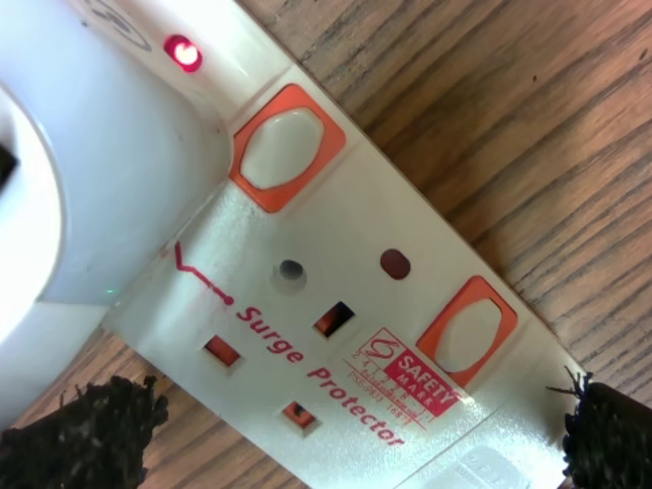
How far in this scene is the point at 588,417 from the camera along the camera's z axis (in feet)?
0.28

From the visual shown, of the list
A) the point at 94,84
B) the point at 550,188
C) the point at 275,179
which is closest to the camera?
the point at 94,84

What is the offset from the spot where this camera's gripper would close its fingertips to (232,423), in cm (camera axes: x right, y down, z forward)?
(-2.9, 0.6, 0.6)

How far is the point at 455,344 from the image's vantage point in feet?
0.30

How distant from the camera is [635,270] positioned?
10.9 centimetres

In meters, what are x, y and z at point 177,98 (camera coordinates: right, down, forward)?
(-0.020, -0.020, 0.061)

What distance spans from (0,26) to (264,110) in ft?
0.13

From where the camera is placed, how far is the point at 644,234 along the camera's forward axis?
106 millimetres

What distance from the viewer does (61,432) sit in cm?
7.3

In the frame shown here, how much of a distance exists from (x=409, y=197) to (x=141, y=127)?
0.05 metres

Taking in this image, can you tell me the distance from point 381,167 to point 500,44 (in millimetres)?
43

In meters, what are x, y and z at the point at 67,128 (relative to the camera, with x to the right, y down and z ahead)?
(-0.028, -0.012, 0.050)

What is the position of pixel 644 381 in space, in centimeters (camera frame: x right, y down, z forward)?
(9.2, 3.9, 11.8)

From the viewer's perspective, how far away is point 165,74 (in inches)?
2.51

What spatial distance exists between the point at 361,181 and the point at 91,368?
3.78 inches

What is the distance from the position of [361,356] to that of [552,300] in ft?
0.19

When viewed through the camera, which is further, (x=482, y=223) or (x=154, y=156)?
(x=482, y=223)

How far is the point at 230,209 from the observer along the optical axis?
3.30 inches

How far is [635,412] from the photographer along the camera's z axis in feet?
0.24

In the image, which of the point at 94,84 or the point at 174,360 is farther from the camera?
the point at 174,360

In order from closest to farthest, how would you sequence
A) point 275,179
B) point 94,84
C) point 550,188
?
1. point 94,84
2. point 275,179
3. point 550,188

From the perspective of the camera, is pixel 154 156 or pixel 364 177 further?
pixel 364 177

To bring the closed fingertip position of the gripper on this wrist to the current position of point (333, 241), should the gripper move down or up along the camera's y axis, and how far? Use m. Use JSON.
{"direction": "up", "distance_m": 0.035}

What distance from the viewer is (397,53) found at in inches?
3.86

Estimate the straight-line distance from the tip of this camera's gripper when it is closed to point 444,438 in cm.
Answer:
2.0

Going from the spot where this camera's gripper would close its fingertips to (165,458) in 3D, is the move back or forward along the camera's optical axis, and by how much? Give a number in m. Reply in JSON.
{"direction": "forward", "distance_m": 0.043}

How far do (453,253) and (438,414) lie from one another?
1.42 inches
